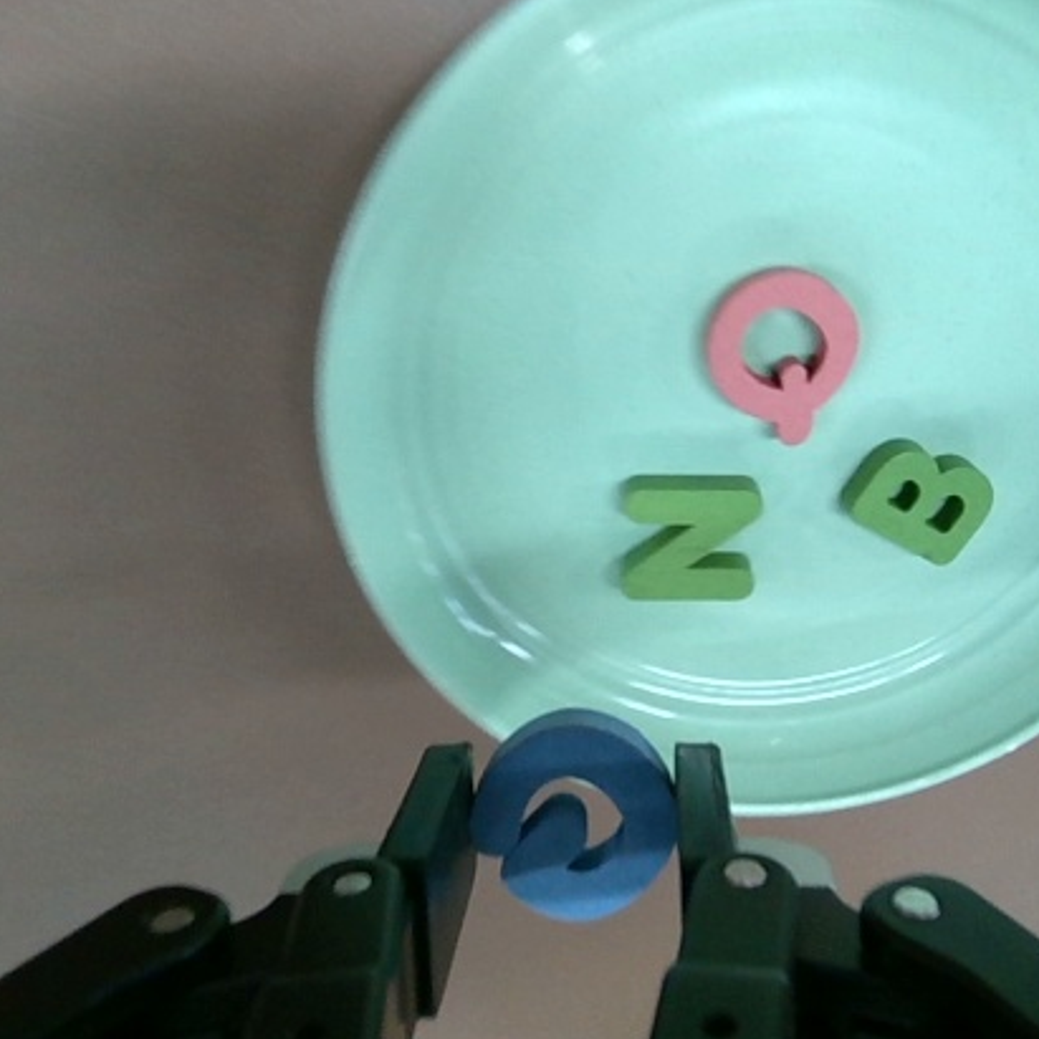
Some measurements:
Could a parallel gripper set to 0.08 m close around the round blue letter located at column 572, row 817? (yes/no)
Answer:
yes
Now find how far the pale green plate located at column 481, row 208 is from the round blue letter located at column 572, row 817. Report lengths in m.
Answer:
approximately 0.114 m
